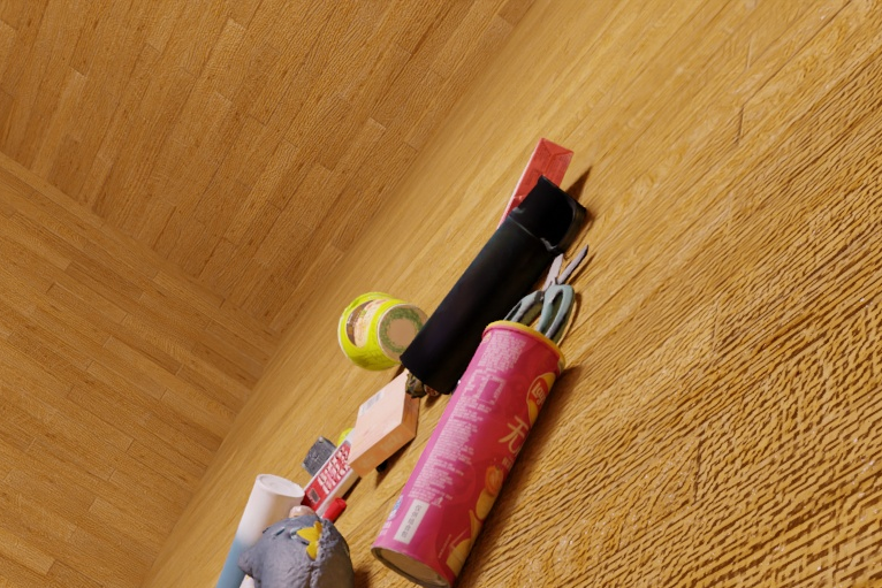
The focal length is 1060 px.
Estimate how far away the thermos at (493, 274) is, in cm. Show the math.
Opposite edges: (568, 194), (409, 392)
Real size across the view ≈ 26.5 cm
Size in the image = √((568 - 409)² + (392 - 194)²) = 254 px
Depth = focal length · real size / size in the image = 1060 · 26.5 / 254 = 110.6 cm
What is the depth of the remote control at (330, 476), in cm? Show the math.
Opposite edges: (323, 438), (319, 514)
Real size across the view ≈ 9.5 cm
Size in the image = √((323 - 319)² + (514 - 438)²) = 76 px
Depth = focal length · real size / size in the image = 1060 · 9.5 / 76 = 132.5 cm
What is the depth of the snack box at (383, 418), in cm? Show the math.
Opposite edges: (348, 457), (418, 399)
Real size across the view ≈ 10.8 cm
Size in the image = √((418 - 348)² + (457 - 399)²) = 91 px
Depth = focal length · real size / size in the image = 1060 · 10.8 / 91 = 125.8 cm
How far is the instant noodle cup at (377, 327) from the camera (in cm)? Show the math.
Opposite edges: (397, 298), (357, 365)
Real size across the view ≈ 10.6 cm
Size in the image = √((397 - 357)² + (365 - 298)²) = 78 px
Depth = focal length · real size / size in the image = 1060 · 10.6 / 78 = 144.1 cm
